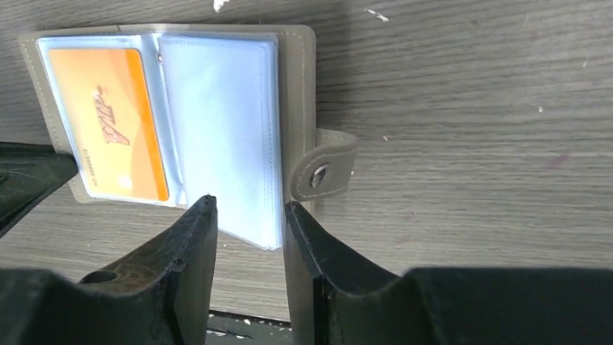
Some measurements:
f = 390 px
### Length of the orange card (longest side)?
around 8.4cm

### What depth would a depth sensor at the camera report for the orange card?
around 19.3cm

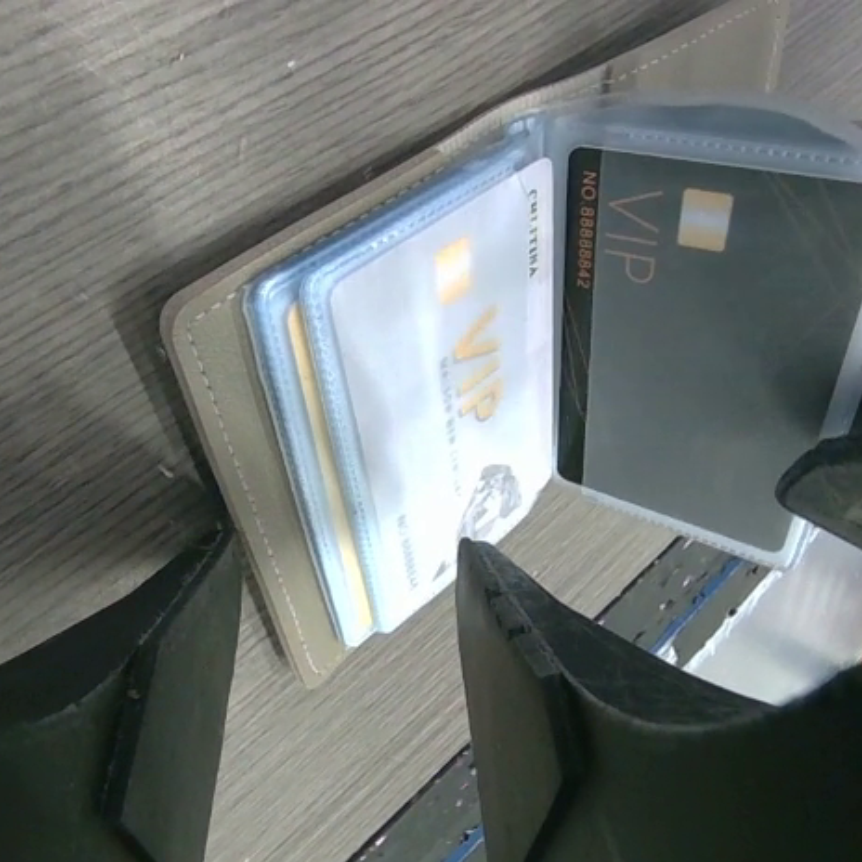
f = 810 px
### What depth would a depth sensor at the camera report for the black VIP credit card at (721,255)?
around 14.3cm

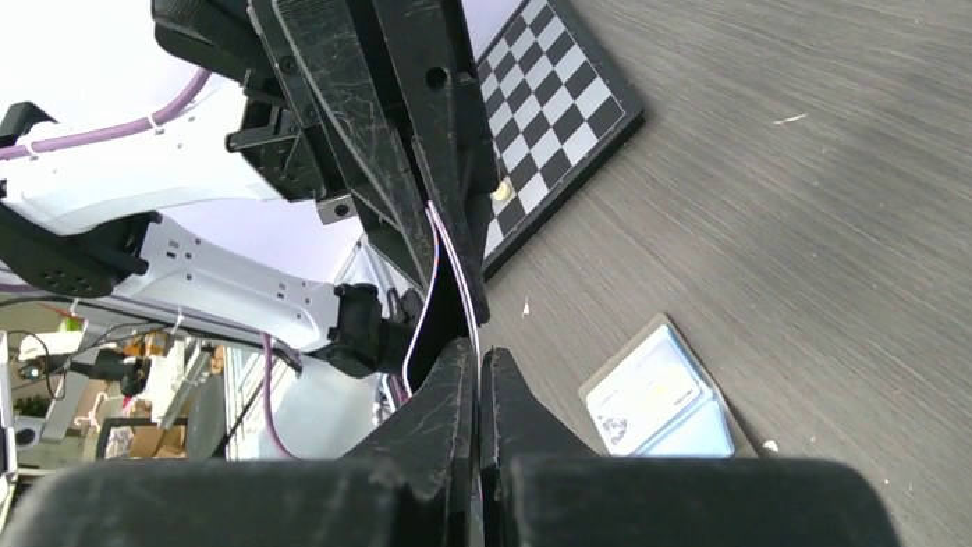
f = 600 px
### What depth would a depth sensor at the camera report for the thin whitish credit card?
around 46.4cm

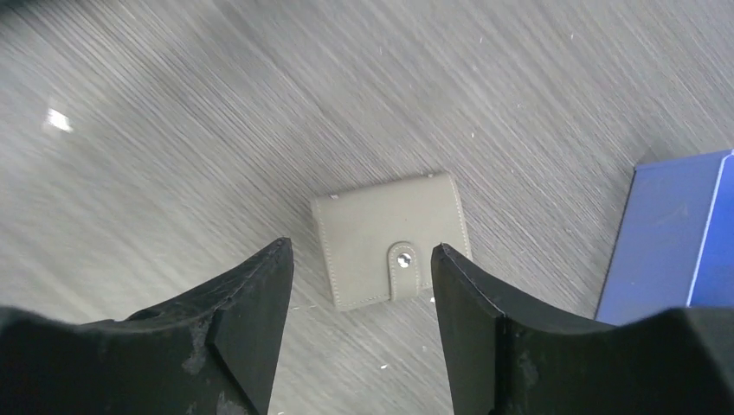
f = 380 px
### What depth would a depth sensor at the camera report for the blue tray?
around 26.7cm

